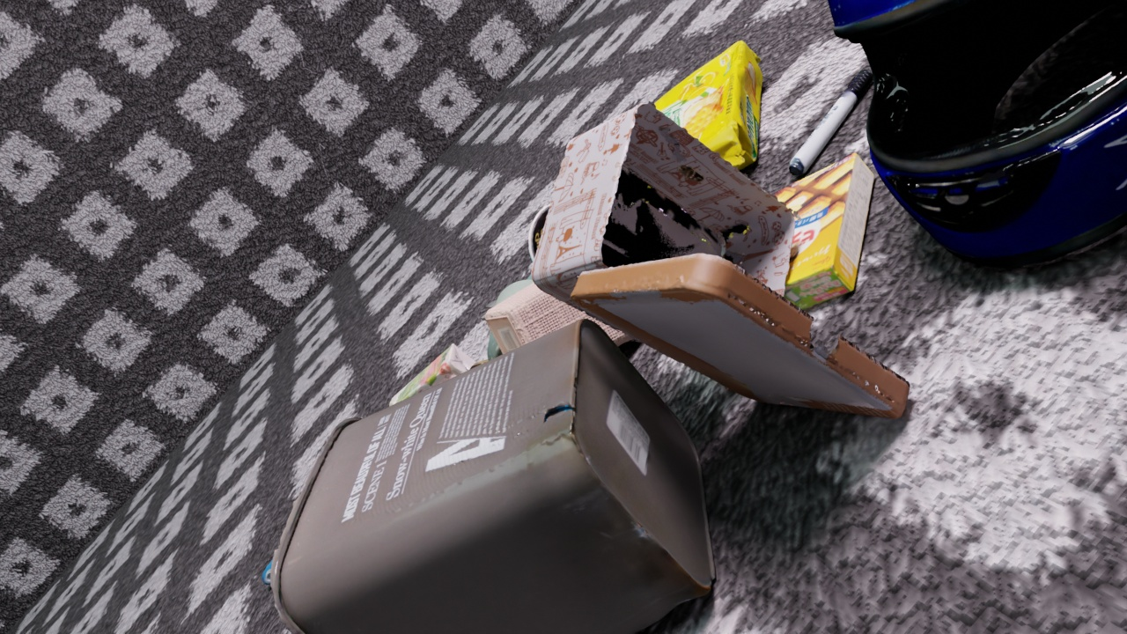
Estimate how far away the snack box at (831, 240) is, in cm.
65.0
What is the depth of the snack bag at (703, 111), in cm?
93.5
